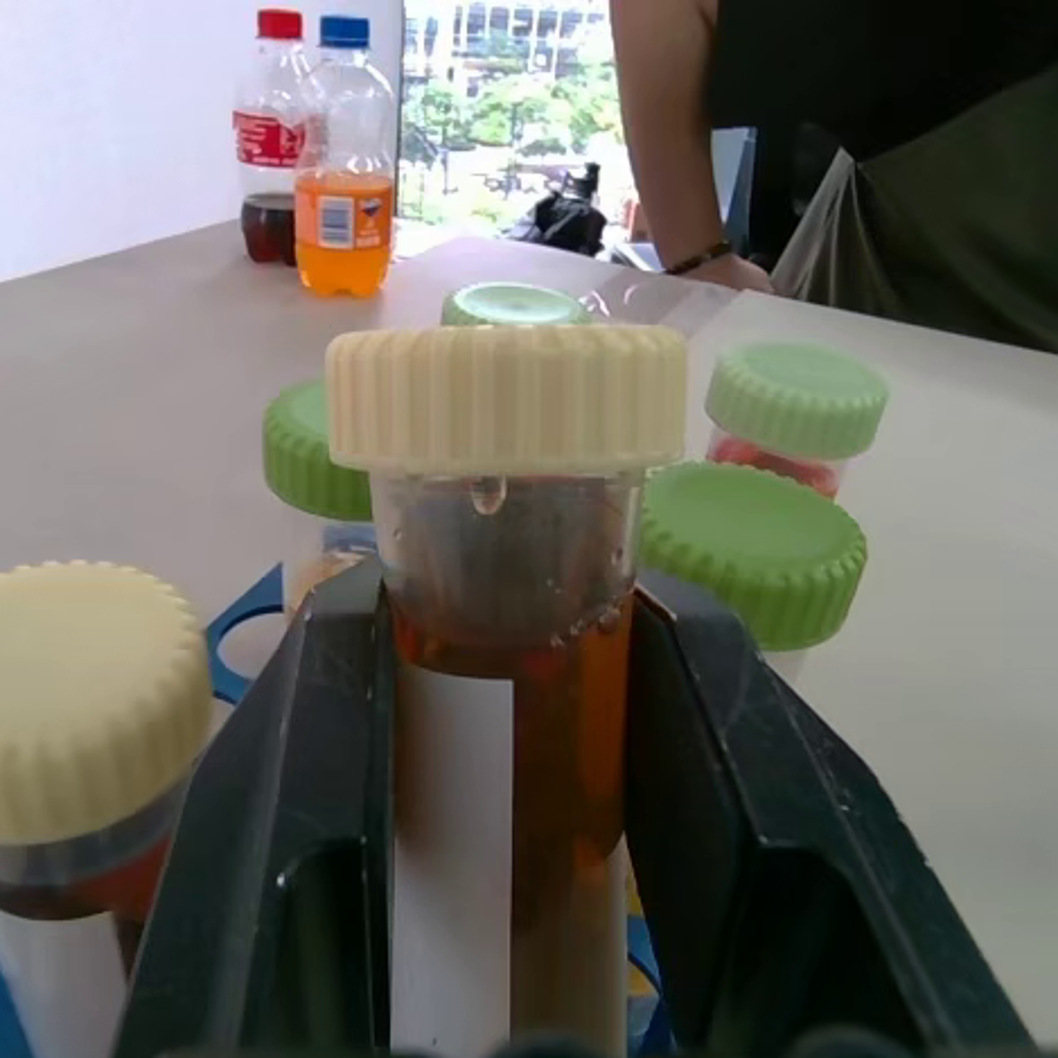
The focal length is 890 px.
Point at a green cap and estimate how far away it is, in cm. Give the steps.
Pixel: (797, 400)
Endpoints: (714, 372), (876, 426)
Span in the image = √((876 - 714)² + (426 - 372)²) = 171 px
Physical span ≈ 3.6 cm
Depth = focal length · physical span / span in the image = 890 · 3.6 / 171 = 18.7 cm
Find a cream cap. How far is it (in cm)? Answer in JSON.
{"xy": [41, 700], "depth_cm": 9.5}
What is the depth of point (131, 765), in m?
0.096
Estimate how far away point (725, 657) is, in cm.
7.3
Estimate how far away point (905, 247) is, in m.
0.801
